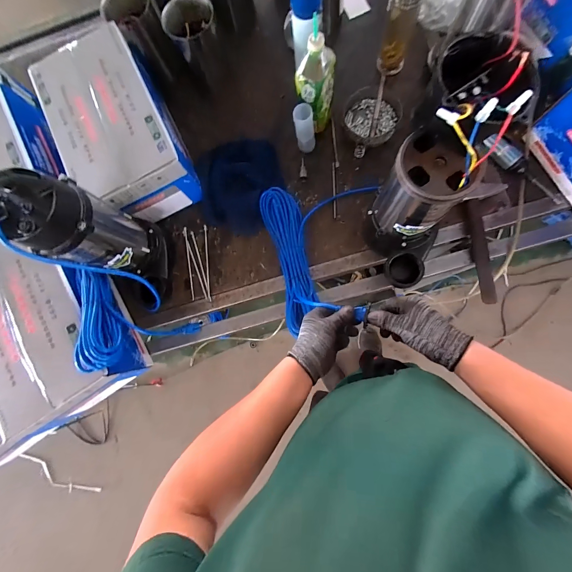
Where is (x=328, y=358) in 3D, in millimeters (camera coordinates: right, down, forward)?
(69, 120, 469)

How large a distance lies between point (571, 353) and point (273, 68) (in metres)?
2.15

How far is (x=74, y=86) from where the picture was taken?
0.63m

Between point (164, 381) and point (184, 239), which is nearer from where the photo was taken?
point (184, 239)

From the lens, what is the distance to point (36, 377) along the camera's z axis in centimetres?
54.2

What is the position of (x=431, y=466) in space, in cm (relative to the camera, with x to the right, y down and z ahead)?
(12.8, 15.9, 24.9)

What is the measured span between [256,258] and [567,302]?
1.90 metres

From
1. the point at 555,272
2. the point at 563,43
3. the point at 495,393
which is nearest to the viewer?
the point at 495,393

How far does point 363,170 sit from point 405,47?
0.991 ft

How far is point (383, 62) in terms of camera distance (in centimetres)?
71.9

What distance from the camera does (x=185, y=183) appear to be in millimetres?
665

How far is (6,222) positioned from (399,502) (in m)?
0.60

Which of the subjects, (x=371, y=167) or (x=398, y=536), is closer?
(x=398, y=536)

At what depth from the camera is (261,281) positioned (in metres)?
0.71

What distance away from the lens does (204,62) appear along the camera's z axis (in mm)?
718

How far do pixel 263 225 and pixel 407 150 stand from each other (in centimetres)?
38.4

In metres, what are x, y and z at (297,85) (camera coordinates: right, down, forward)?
(0.026, -0.436, 0.617)

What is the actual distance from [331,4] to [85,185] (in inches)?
29.89

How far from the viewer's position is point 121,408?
145.2cm

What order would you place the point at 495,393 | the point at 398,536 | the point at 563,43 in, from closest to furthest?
the point at 398,536
the point at 495,393
the point at 563,43

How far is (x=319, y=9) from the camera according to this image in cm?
57.5

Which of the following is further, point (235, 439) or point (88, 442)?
point (88, 442)

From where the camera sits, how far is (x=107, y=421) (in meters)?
1.46
